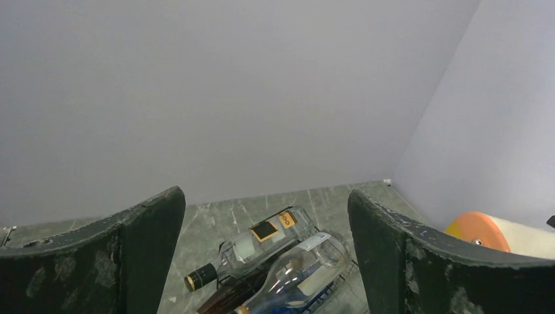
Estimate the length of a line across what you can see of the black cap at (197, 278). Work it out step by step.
Actual span ≈ 5.0 cm
Edge pixels: (186, 285), (215, 269)
Span in pixels = √((215 - 186)² + (285 - 269)²) = 33 px
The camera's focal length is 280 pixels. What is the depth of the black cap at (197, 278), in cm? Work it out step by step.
Distance from the camera = focal length · actual span / span in pixels = 280 · 5.0 / 33 = 42.4 cm
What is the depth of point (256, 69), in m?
0.665
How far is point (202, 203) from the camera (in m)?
0.816
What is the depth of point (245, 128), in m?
0.745
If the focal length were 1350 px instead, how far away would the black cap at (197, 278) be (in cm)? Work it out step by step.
Distance from the camera = focal length · actual span / span in pixels = 1350 · 5.0 / 33 = 204.5 cm
